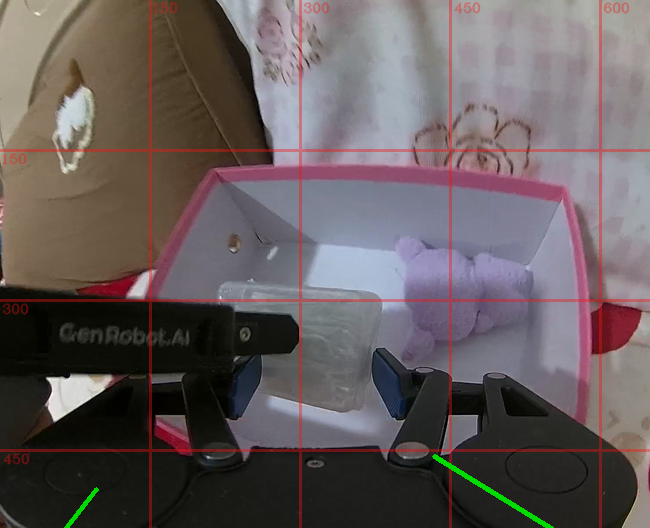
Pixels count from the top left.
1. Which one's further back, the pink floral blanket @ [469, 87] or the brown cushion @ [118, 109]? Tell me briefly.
Probably the brown cushion.
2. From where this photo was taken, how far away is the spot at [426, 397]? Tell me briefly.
Estimated at 3.1 inches.
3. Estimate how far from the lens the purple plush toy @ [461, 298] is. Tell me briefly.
Close to 9.1 inches.
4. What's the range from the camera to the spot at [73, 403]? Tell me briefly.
12.1 inches, roughly.
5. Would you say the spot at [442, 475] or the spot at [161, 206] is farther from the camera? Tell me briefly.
The spot at [161, 206].
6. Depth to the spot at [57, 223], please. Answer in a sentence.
It's about 13.6 inches away.
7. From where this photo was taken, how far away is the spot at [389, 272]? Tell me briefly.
Estimated at 11.6 inches.
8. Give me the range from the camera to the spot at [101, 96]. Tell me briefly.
Roughly 9.7 inches.
